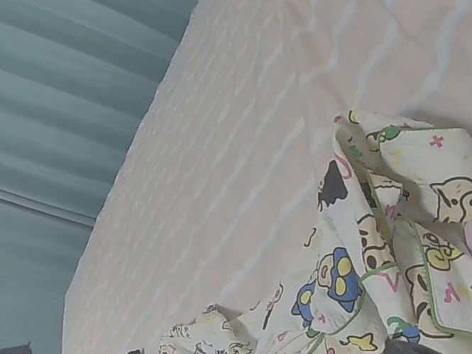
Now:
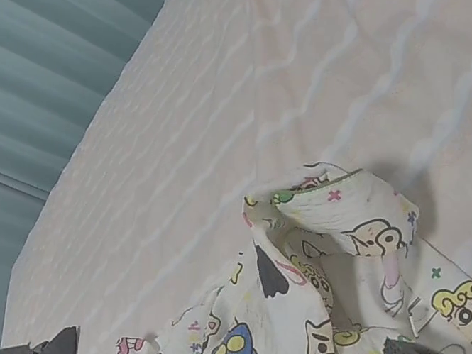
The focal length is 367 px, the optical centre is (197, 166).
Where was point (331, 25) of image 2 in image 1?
[370, 25]
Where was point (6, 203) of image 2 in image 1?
[53, 233]
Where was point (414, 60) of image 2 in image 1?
[461, 53]
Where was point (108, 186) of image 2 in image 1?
[158, 208]
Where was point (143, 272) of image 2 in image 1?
[206, 290]
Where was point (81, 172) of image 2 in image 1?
[127, 196]
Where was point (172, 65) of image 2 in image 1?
[208, 81]
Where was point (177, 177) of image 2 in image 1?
[230, 192]
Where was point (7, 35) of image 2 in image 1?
[38, 69]
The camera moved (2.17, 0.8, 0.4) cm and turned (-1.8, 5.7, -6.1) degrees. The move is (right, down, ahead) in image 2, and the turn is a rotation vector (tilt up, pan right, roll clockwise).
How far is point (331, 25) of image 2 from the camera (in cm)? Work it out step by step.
Same point in image 1: (370, 25)
Lens distortion: too large to triangulate
Depth by eye ~ 37.0 cm
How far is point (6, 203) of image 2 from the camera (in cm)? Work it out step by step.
Same point in image 1: (53, 233)
Lens distortion: too large to triangulate
Depth by eye ~ 179.7 cm
